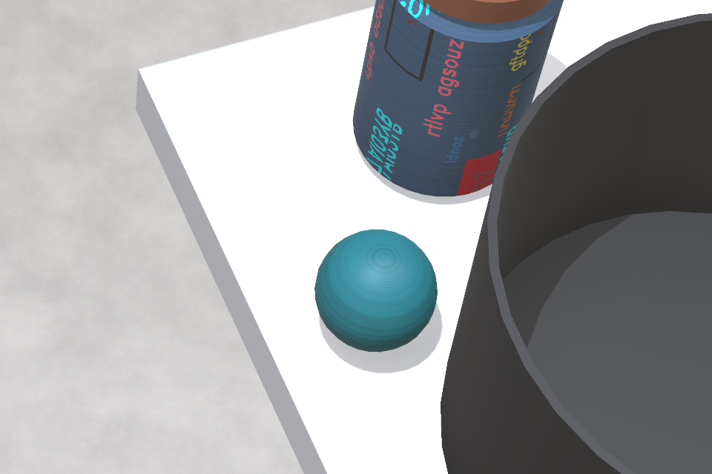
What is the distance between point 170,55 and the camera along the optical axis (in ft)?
5.785

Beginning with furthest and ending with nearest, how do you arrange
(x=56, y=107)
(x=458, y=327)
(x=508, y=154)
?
(x=56, y=107)
(x=458, y=327)
(x=508, y=154)

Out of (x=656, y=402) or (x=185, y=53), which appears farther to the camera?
(x=185, y=53)

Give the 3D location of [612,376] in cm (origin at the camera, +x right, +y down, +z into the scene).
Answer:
(9.1, 5.0, 78.2)

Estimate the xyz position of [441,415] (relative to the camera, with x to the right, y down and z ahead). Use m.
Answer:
(0.030, 0.062, 0.767)

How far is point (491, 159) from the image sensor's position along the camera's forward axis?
2.633 ft

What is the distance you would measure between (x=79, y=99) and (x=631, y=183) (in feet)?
3.219

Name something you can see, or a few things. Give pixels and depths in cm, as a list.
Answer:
- ball [376,290]: 74.8 cm

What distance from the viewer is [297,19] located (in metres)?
1.799

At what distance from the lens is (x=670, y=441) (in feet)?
2.528

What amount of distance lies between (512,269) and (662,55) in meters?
0.106

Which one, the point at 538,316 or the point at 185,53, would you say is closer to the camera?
the point at 538,316

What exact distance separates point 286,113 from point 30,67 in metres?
0.939

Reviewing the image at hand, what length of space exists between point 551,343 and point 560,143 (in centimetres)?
8.0

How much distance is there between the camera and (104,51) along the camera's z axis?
1.757 metres

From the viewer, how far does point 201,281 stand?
165.0 cm

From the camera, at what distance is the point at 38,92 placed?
172.7 centimetres

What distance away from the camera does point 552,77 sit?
85.9cm
